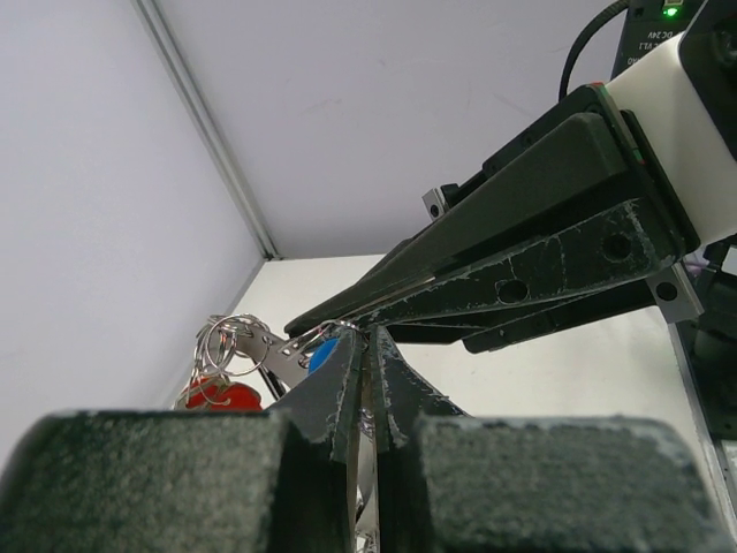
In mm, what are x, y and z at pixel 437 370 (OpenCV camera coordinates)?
(94, 123, 621)

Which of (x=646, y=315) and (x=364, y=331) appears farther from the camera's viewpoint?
(x=646, y=315)

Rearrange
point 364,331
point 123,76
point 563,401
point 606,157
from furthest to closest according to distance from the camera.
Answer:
point 123,76
point 563,401
point 364,331
point 606,157

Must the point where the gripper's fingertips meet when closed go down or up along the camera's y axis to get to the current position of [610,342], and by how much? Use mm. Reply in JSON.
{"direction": "down", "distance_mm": 62}

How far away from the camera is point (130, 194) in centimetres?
68.9

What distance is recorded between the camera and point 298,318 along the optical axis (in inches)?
6.55

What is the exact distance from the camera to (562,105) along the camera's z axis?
0.14 meters

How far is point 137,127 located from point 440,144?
48.1 cm

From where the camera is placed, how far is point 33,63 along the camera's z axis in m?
0.56

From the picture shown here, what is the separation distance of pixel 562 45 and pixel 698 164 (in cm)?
56.1

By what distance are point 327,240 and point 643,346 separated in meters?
0.60

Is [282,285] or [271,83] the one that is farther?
[282,285]

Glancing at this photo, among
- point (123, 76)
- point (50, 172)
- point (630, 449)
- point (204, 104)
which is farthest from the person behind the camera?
point (204, 104)

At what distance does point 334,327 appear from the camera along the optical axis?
160 millimetres

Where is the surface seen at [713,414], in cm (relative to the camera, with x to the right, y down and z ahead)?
(36.3, 14.0, 47.1)

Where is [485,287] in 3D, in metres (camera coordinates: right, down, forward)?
(0.038, 0.002, 0.149)

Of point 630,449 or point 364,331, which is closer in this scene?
point 630,449

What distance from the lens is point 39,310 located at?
0.56 m

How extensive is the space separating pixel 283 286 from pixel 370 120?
0.35 metres

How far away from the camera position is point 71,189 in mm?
602

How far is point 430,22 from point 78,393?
0.69m

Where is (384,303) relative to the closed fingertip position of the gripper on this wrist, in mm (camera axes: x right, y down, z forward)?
(5, -10, 9)

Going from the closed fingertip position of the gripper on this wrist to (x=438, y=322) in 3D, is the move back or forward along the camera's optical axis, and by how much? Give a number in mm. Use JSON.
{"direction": "forward", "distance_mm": 28}

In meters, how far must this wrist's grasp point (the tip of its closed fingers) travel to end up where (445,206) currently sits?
0.09

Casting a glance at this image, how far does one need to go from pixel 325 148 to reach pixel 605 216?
72.0 cm

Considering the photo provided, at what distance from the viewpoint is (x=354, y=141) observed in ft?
2.54

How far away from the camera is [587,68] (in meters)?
0.61
